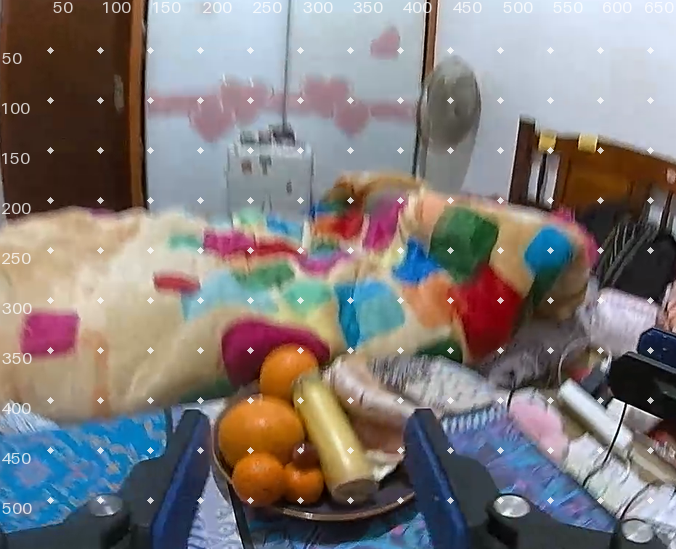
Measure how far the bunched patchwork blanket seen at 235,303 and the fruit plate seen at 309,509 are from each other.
~38.4 cm

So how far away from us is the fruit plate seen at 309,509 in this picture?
~28.8 cm

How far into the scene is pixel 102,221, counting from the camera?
~96.9 cm

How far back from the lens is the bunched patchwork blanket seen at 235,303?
~62.7 cm

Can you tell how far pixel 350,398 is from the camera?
~34.1 cm

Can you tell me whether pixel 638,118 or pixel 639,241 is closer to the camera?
pixel 639,241

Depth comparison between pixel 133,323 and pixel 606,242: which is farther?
pixel 606,242

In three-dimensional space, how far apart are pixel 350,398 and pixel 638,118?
~147.2 cm

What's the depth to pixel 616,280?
~103.1 cm

